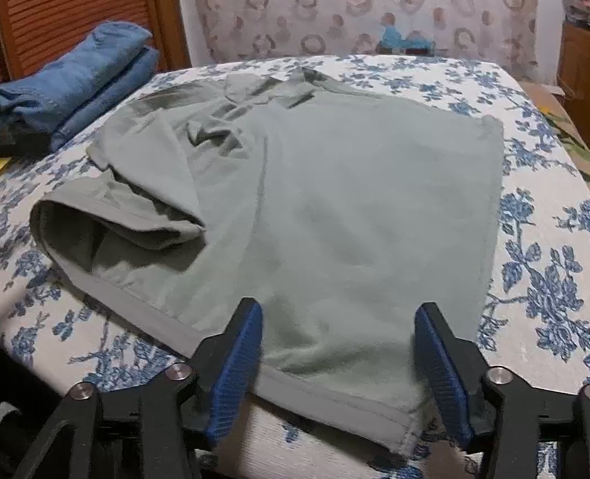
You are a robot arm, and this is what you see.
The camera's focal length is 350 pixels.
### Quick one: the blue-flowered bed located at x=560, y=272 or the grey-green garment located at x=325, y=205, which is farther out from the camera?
grey-green garment

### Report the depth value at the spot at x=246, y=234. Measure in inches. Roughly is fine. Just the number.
7

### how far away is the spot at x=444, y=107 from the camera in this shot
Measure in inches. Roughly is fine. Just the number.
11

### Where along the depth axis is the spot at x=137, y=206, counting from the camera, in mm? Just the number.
209

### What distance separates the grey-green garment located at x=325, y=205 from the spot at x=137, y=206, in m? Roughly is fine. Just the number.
0.12

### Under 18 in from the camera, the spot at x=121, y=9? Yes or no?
no

